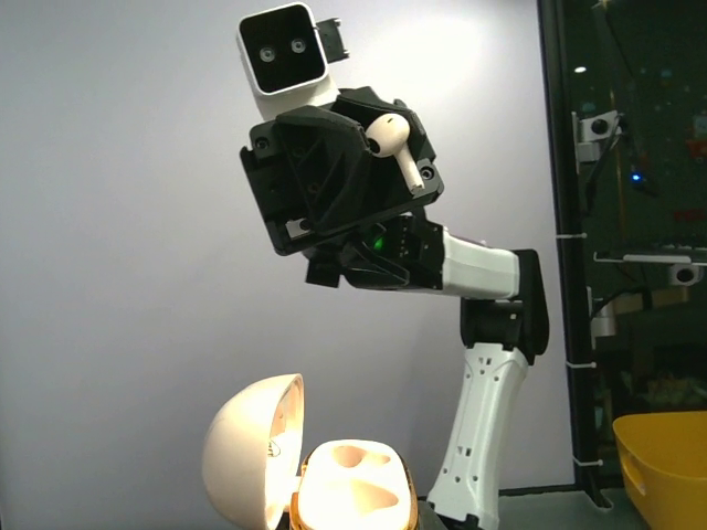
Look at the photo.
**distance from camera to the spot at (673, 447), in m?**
The spot at (673, 447) sits about 0.728 meters away.

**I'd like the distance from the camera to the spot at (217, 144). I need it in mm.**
About 789 millimeters from the camera.

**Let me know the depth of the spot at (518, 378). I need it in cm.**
I'd estimate 53.0 centimeters.

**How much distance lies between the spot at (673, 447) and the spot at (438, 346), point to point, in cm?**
About 38.4 centimeters, straight-line.

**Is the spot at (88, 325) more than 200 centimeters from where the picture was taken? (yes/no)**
no

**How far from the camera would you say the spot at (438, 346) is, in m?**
0.795 meters, roughly.

